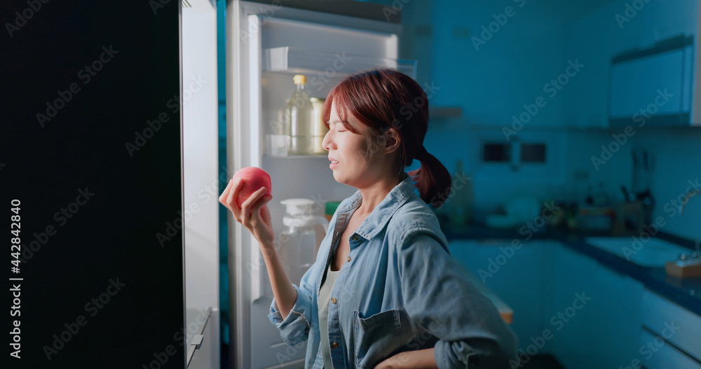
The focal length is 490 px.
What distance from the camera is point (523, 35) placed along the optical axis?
2312 millimetres

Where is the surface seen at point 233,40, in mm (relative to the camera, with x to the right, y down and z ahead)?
(-270, -334, 1135)

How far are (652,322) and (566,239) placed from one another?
561mm

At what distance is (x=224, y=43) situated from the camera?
136 centimetres

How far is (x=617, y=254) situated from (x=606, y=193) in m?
0.58

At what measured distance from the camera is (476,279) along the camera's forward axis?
4.17 feet

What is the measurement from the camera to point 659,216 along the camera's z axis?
6.54 feet

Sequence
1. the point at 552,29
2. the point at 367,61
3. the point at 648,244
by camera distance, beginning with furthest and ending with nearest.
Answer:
the point at 552,29 > the point at 648,244 > the point at 367,61

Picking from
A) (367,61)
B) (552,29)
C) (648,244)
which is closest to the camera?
(367,61)

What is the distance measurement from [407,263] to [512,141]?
191cm

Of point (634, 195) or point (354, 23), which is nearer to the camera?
point (354, 23)

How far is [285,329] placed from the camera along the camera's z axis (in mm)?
771

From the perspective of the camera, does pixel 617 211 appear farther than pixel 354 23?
Yes

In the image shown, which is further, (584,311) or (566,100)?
(566,100)

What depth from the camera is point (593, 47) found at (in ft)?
7.39

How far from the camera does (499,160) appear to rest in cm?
237

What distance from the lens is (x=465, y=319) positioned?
600mm

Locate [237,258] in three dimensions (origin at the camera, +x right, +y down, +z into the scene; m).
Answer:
(-0.28, 0.18, 1.21)

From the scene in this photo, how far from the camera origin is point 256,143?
115 cm

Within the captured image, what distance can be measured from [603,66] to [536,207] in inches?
27.1

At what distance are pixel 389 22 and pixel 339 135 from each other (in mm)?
715

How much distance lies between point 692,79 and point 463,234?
97 cm

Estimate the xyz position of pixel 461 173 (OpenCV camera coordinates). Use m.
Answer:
(0.53, -0.05, 2.33)
